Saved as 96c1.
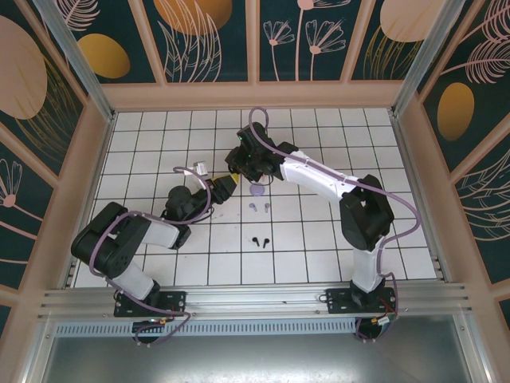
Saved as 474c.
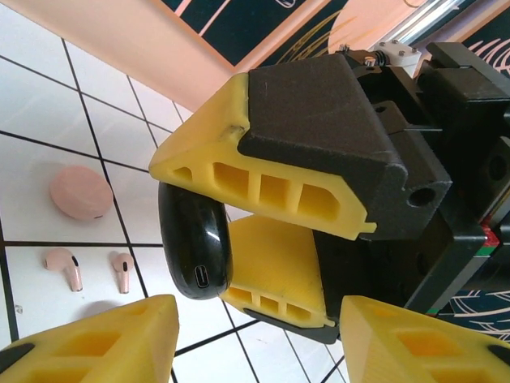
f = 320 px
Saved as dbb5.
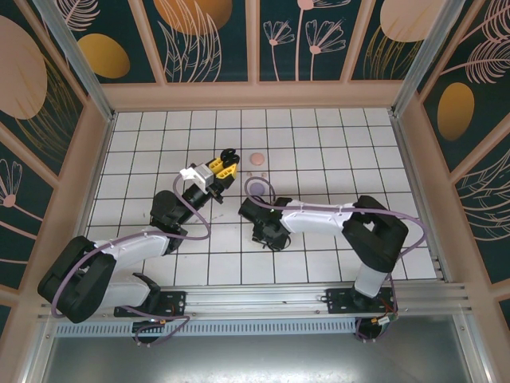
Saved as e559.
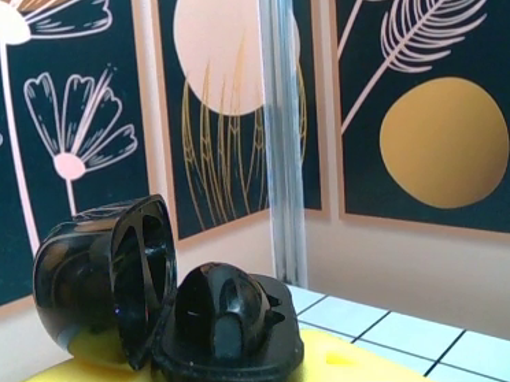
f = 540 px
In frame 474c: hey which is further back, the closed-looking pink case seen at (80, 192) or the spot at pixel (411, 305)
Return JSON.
{"answer": "closed-looking pink case seen at (80, 192)"}
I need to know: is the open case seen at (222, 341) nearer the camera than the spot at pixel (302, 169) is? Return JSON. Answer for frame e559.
{"answer": true}
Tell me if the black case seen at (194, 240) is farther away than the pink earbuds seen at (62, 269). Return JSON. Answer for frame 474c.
{"answer": false}
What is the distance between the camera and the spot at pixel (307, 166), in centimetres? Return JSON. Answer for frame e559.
{"answer_cm": 90.2}
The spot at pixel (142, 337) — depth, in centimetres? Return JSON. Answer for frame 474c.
{"answer_cm": 6.9}
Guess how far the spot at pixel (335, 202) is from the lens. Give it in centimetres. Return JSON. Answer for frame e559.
{"answer_cm": 88.3}
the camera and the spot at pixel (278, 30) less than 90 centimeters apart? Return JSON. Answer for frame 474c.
{"answer": true}
